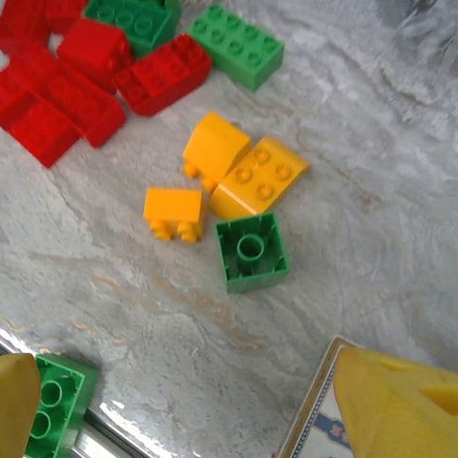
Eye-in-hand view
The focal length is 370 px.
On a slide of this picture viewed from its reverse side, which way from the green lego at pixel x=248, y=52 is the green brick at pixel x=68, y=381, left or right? right
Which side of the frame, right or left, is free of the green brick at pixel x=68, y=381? right
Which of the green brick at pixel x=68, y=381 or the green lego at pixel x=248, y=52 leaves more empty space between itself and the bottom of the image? the green lego
